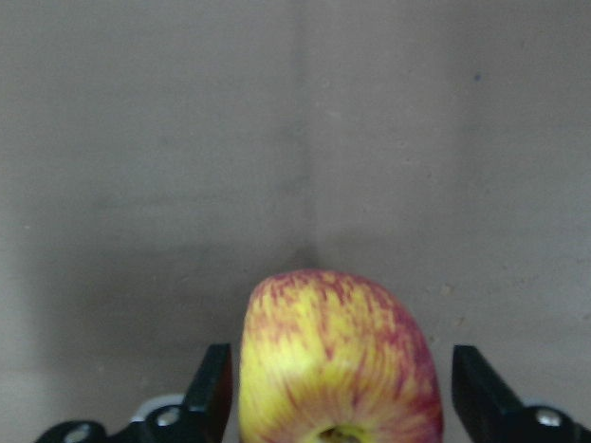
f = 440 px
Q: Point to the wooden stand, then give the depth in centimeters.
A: I can't answer that: there isn't a wooden stand in the photo.
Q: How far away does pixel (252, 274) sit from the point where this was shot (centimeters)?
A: Depth: 16.0 cm.
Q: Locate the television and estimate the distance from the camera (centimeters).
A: The camera can't see the television from here.
